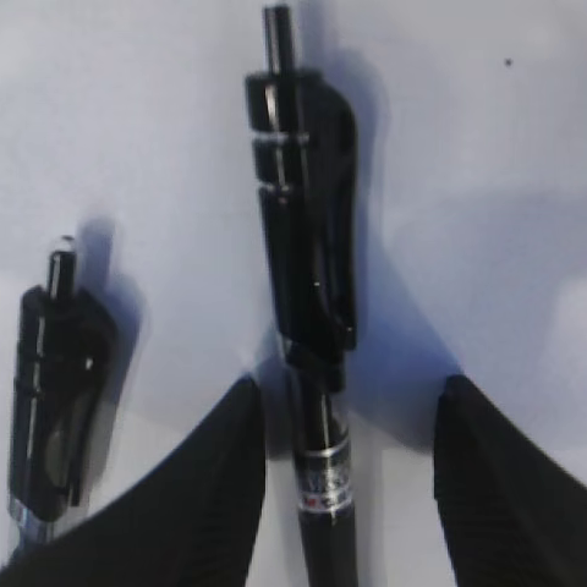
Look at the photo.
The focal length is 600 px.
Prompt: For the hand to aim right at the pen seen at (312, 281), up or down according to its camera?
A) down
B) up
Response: B

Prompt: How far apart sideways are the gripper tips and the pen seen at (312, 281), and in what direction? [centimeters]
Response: Left by 0.5 cm.

